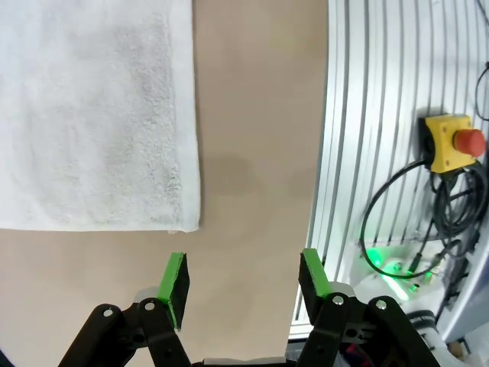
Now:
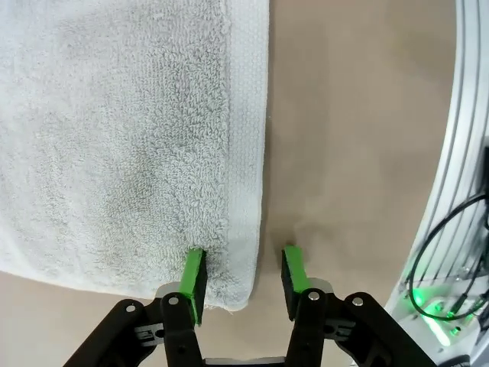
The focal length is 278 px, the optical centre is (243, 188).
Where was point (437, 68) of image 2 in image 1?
[306, 55]
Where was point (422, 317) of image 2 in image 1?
[381, 276]
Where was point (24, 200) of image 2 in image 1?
[48, 166]
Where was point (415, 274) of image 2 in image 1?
[364, 235]
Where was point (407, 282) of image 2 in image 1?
[359, 243]
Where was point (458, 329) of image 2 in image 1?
[417, 286]
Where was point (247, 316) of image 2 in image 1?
[199, 240]
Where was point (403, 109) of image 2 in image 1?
[281, 85]
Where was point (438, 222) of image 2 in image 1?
[381, 186]
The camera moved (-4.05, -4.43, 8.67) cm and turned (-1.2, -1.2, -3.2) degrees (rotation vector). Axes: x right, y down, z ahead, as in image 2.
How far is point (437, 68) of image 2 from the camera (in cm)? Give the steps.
Match in image 1: (306, 55)
Lens distortion: too large to triangulate
Depth ≈ 10.9 cm
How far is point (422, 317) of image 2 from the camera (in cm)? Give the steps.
Match in image 1: (381, 276)
Lens distortion: too large to triangulate
Depth ≈ 33.7 cm
